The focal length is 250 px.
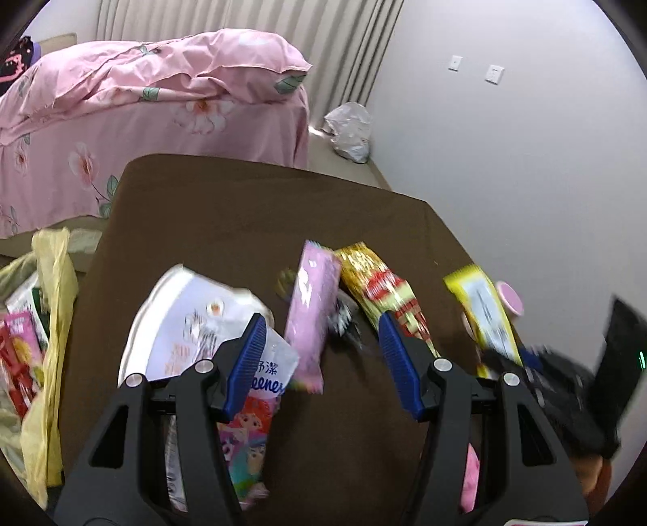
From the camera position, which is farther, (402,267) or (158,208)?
(402,267)

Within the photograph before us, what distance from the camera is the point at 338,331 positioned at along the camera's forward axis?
0.177 meters

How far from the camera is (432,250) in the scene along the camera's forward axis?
356 mm

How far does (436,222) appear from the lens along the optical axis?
0.442 m

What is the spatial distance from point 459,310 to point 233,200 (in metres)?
0.309

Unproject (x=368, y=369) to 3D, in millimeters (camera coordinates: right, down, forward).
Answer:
(39, 90, 183)

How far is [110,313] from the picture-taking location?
5.11 inches

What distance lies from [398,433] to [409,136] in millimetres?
1509

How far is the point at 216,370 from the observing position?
0.236ft

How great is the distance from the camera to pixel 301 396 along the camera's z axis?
15.1cm

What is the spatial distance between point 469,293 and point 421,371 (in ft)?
0.479

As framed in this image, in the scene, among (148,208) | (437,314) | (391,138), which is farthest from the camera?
(391,138)

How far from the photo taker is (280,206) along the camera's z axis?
0.293m

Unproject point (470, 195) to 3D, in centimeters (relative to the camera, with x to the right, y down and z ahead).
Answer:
(62.2, -26.1, 86.9)

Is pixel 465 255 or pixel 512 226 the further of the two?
pixel 512 226

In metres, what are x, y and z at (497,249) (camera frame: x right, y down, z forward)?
(0.646, -0.032, 0.740)

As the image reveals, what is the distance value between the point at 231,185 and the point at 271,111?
0.178m

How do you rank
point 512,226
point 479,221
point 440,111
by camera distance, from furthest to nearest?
point 440,111
point 479,221
point 512,226

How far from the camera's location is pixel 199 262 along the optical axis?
0.645 feet

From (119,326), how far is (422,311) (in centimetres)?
28.5

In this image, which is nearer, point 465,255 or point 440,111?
point 465,255

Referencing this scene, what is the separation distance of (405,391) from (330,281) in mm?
126

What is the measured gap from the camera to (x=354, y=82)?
173.5 cm
